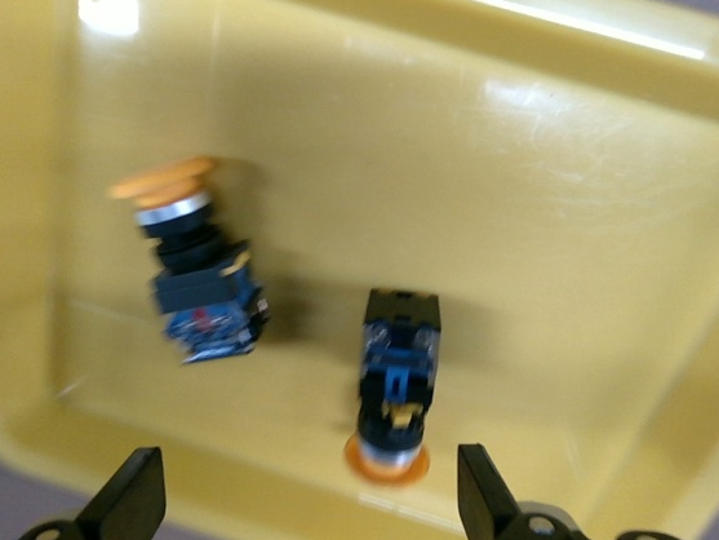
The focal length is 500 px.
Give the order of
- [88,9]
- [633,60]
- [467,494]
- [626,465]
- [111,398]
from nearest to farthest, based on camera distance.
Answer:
1. [467,494]
2. [633,60]
3. [88,9]
4. [626,465]
5. [111,398]

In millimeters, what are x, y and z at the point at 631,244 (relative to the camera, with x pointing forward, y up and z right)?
(198, 10, 107)

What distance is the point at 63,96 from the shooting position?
203 mm

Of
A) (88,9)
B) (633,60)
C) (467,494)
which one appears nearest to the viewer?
(467,494)

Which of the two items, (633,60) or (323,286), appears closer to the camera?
(633,60)

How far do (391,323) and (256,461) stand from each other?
12.7 cm

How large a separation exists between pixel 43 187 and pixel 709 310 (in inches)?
11.23

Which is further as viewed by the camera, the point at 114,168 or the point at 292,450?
the point at 292,450

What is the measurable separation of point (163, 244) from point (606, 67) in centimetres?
17.2

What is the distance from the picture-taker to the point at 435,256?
21.0cm

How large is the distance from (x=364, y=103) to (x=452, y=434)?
156 millimetres

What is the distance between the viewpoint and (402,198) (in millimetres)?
202

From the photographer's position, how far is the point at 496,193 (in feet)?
0.647

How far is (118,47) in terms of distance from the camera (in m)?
0.194

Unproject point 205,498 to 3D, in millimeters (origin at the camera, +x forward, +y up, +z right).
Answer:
(243, -113, -76)

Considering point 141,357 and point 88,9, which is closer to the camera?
point 88,9

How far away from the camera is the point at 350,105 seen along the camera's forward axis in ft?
0.628

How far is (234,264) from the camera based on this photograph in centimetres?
19.6

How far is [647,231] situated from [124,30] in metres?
0.218

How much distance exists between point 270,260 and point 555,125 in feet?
0.414

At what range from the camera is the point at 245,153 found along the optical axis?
0.667ft

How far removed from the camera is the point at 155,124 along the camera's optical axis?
0.667 feet

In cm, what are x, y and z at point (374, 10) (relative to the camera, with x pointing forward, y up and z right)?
(17.3, 9.0, 0.5)
